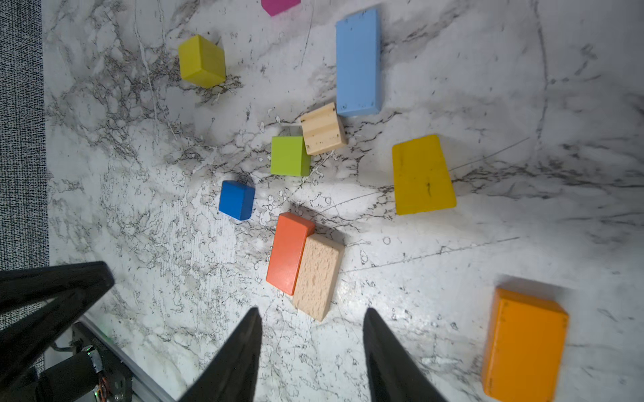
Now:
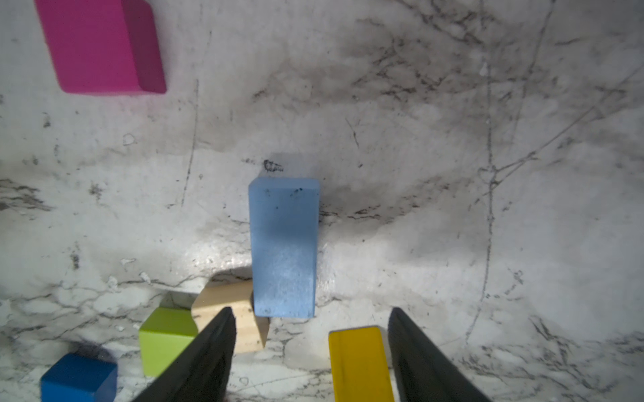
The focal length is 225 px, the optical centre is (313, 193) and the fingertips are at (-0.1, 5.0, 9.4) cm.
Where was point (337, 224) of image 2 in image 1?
[394, 49]
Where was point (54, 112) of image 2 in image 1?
[254, 33]
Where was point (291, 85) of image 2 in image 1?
out of view
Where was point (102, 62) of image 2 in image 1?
out of view
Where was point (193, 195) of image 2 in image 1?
[307, 56]
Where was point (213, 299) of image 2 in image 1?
[312, 112]
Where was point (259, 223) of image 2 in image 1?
[341, 45]
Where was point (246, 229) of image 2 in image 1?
[335, 71]
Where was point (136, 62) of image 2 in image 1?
out of view
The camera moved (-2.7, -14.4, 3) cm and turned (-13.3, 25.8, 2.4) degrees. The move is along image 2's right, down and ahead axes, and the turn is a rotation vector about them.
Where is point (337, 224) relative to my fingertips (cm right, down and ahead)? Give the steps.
In image 1: (394, 49)
Lens distortion: small
With the camera's turn undone = (394, 49) rotated by (13.3, -25.8, -2.4) degrees = (286, -29)
Disparity in y = -29 − 224 = -253 px
Pixels from centre = -29 − 193 = -222 px
Depth = (focal length × move down − pixels from centre × move ahead) ÷ disparity = (225 × (-14.4) − (-222) × 3) ÷ (-253) = (-3240 − (-666)) ÷ (-253) = -2574 ÷ (-253) = 10.2 cm
Right of the camera = (x − centre x) × depth ÷ focal length = (337 − 313) × 10.2 ÷ 225 = 1.1 cm
Down from the camera = (y − centre y) × depth ÷ focal length = (224 − 193) × 10.2 ÷ 225 = 1.4 cm
From the fingertips = (right, down, depth) − fingertips = (1.1, 1.4, 10.2) − (-0.1, 5.0, 9.4) = (1.2, -3.6, 0.8) cm
Between the fingers? no
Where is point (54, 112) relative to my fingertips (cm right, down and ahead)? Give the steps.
In image 1: (254, 33)
Lens distortion: small, but non-square pixels can throw off triangulation
Depth ≈ 9.7 cm
Right of the camera ≈ -11.2 cm
Down from the camera ≈ -3.3 cm
From the fingertips = (right, down, depth) − fingertips = (-11.2, -3.3, 9.7) − (-0.1, 5.0, 9.4) = (-11.1, -8.3, 0.3) cm
Between the fingers? no
